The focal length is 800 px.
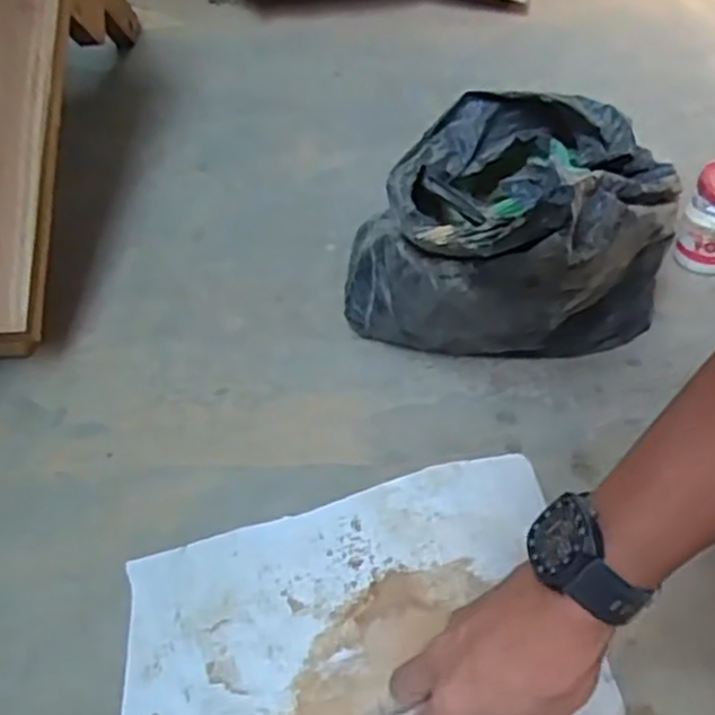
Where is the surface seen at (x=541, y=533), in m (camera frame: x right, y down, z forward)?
(0.090, 0.085, 0.388)

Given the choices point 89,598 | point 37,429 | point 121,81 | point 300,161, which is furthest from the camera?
point 121,81

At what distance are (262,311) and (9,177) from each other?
0.806 ft

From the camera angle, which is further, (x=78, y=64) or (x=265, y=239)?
(x=78, y=64)

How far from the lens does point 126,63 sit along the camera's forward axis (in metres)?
1.148

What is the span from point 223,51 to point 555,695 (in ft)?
3.361

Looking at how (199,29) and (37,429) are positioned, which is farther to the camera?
(199,29)

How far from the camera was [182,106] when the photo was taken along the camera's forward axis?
104.7cm

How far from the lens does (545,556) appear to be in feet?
1.244

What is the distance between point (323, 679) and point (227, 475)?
0.595 feet

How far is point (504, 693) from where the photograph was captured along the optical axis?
38.8 centimetres

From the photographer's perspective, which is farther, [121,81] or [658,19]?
[658,19]

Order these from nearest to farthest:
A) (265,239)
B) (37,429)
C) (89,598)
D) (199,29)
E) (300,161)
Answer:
(89,598)
(37,429)
(265,239)
(300,161)
(199,29)

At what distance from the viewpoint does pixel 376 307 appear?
2.253ft

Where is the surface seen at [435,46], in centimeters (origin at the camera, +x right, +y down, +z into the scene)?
(11.9, -47.1, 118.1)

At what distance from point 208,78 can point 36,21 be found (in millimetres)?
355

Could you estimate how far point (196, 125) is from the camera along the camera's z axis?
1.017 m

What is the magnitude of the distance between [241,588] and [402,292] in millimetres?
252

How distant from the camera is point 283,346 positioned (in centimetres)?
73.2

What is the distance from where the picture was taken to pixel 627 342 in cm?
71.3

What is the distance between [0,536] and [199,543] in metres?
0.145

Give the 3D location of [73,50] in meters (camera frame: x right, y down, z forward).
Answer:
(-0.396, -0.431, 1.121)

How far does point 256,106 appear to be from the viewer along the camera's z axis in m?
1.041
